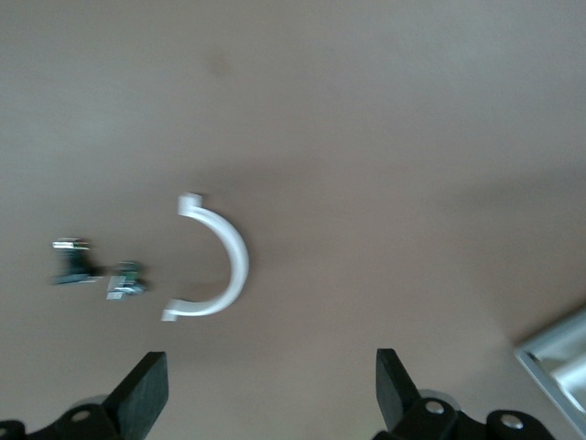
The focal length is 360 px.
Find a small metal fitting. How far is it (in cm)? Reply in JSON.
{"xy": [124, 283], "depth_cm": 50.7}
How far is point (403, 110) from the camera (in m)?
0.420
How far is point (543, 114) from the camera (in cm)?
41.0
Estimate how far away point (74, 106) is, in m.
0.443
